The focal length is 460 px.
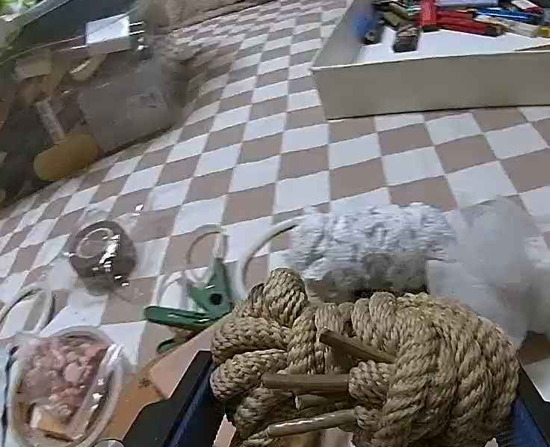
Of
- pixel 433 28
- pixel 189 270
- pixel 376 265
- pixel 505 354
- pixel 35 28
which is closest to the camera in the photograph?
pixel 505 354

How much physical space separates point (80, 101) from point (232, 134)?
0.20m

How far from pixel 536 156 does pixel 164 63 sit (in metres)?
0.41

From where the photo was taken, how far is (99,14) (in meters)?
0.43

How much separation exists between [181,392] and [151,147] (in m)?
0.42

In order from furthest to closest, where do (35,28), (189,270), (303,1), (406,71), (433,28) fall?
(303,1) → (433,28) → (35,28) → (406,71) → (189,270)

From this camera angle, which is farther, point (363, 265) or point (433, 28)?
point (433, 28)

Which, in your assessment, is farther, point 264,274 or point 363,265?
point 264,274

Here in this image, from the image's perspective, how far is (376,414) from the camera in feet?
0.28

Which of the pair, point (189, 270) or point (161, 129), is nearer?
point (189, 270)

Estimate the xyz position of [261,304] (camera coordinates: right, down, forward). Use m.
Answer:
(-0.004, 0.020, 0.112)

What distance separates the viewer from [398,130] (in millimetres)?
350

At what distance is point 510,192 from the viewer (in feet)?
0.84

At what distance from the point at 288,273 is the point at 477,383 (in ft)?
0.18

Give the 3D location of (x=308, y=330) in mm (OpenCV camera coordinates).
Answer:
(7, 23, 99)

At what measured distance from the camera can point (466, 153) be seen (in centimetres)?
30.1

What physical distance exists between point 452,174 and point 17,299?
1.166ft

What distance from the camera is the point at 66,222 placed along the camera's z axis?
418 mm

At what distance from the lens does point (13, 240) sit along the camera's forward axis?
1.441ft

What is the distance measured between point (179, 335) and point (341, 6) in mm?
582

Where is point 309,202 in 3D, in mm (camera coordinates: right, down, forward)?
(23, -14, 314)

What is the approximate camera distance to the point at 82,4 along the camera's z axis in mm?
410

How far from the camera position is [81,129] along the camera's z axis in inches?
19.73
